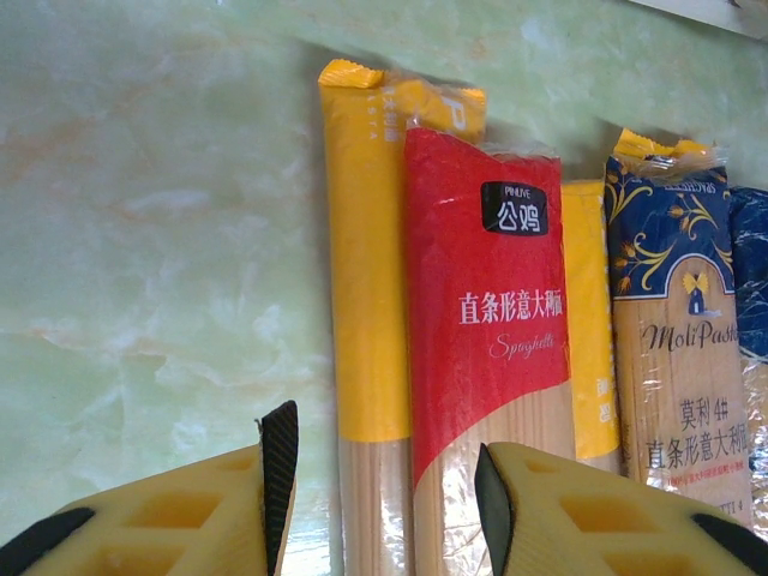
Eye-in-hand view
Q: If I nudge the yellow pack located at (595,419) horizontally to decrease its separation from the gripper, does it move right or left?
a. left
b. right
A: a.
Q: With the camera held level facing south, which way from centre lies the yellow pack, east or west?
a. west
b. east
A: a.
